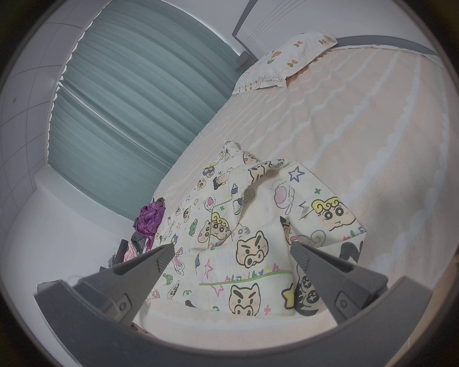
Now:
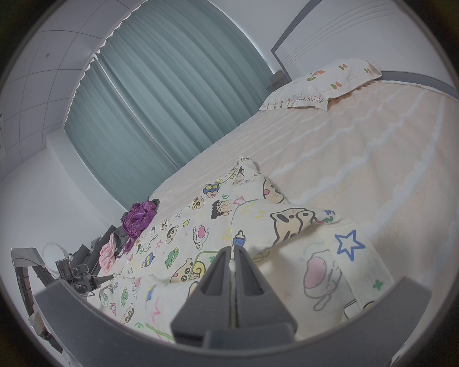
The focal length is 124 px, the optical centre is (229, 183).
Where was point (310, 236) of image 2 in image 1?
[274, 177]
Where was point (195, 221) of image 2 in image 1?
[203, 197]
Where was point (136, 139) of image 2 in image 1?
[123, 150]
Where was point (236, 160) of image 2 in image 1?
[222, 144]
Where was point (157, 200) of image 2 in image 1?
[161, 198]
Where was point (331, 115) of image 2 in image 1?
[289, 92]
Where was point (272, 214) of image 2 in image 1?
[248, 169]
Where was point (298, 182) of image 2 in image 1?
[266, 149]
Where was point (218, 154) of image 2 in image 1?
[205, 143]
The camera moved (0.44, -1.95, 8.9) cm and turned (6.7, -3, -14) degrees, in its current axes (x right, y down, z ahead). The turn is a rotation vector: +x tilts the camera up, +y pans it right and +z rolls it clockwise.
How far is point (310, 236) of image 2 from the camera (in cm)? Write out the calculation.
Match in image 1: (274, 177)
Lens distortion: too large to triangulate
Depth by eye ~ 9.8 cm
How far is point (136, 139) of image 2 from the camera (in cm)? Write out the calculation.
Match in image 1: (123, 150)
Lens distortion: too large to triangulate
Depth by eye ~ 140.0 cm
